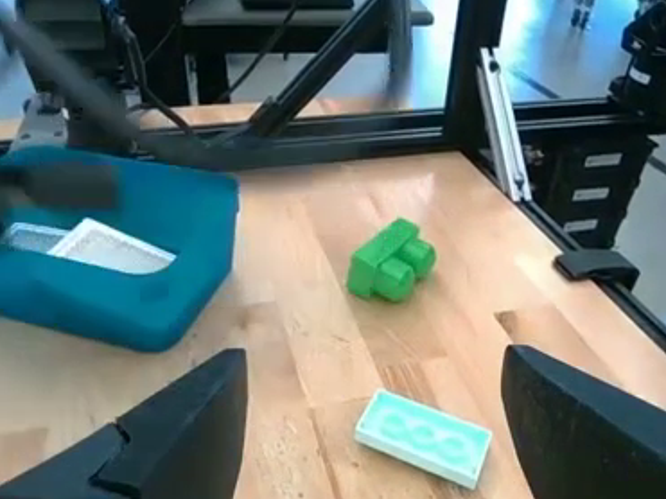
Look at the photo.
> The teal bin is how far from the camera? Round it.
0.33 m
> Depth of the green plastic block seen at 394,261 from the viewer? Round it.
0.40 m
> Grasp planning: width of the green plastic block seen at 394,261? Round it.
0.06 m
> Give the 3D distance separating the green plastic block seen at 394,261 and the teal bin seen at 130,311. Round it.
0.17 m
